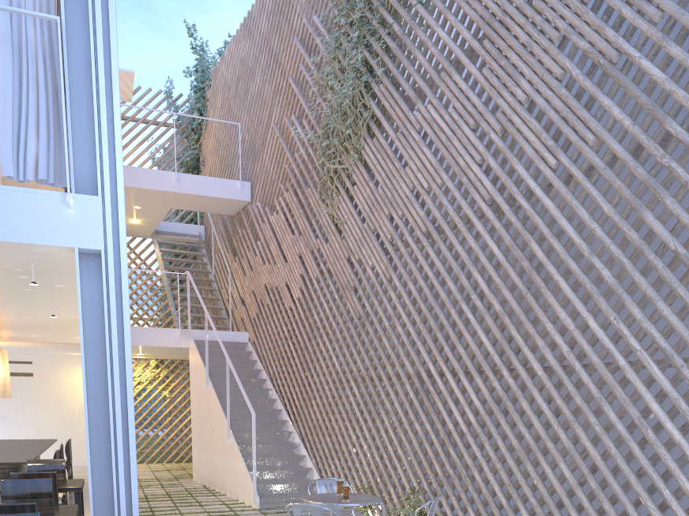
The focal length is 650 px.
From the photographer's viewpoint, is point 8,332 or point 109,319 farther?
point 8,332

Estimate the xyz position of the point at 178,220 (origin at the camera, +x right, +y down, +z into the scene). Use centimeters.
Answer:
(-202, -39, 871)

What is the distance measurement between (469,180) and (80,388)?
5537 millimetres

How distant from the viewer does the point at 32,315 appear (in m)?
3.99

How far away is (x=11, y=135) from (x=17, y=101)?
123 mm

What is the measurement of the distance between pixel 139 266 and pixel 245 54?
252 cm

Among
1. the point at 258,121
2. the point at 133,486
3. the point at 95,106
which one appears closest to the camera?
the point at 133,486

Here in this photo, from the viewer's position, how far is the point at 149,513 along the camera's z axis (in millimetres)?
4055

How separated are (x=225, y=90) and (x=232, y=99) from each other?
315 millimetres

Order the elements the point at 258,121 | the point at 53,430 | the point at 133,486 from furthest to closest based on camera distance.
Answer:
the point at 53,430 > the point at 258,121 > the point at 133,486

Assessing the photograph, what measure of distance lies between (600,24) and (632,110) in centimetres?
35

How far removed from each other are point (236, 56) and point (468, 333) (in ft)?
15.8

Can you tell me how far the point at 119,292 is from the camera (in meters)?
2.33

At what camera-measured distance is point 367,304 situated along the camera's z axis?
14.0ft

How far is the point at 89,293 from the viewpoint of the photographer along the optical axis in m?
2.34

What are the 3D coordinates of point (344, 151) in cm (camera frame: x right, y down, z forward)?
(1, -62, 470)

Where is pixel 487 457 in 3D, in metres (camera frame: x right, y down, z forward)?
(0.70, 0.93, 3.08)

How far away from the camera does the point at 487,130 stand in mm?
3382

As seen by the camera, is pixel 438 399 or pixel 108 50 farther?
pixel 438 399

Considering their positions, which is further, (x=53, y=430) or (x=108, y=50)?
(x=53, y=430)

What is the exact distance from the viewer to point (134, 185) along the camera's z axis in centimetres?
627

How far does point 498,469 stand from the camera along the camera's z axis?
114 inches

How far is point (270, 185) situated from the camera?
6.19 metres
